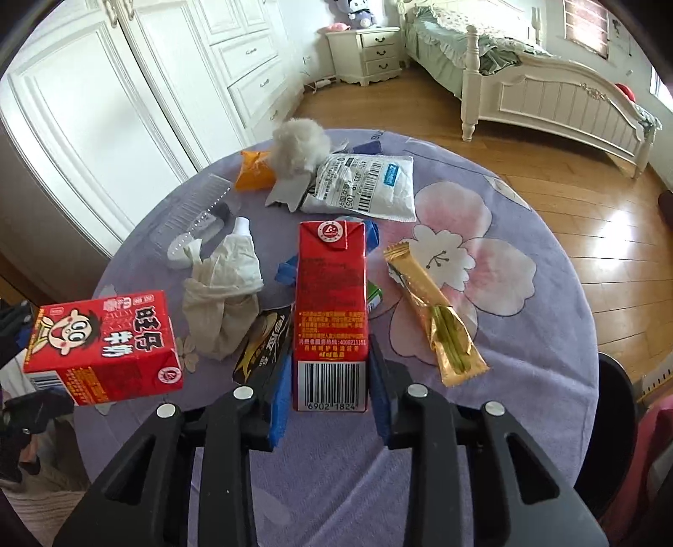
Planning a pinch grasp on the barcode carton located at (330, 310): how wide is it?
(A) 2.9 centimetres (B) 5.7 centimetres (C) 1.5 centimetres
A
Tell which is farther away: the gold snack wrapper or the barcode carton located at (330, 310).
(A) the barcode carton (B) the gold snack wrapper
B
